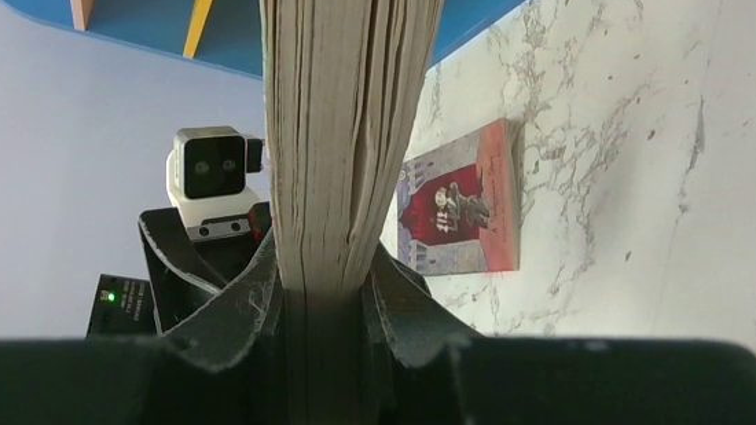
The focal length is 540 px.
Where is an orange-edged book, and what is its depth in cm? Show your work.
Location: (457, 191)
Opposite edges: (457, 139), (457, 273)
Span in pixels = 273 - 139 = 134 px
Actual span ≈ 12.7 cm
Distance from the camera = focal length · actual span / span in pixels = 540 · 12.7 / 134 = 51.2 cm
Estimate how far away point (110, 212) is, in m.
0.804
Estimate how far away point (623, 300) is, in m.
0.336
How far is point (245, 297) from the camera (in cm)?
9.3
